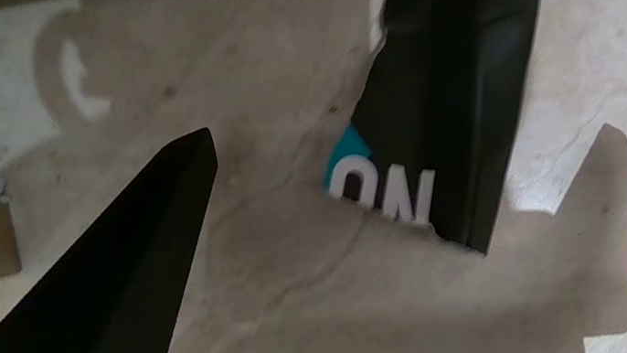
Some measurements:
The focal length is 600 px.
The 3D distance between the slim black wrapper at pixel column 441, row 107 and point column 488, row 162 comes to 1.5 centimetres.
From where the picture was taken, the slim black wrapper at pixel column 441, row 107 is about 12.4 centimetres away.
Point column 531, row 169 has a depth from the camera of 12.7 centimetres.
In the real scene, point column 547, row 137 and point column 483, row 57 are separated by 2.4 centimetres, point to point.
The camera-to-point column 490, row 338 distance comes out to 12.7 centimetres.
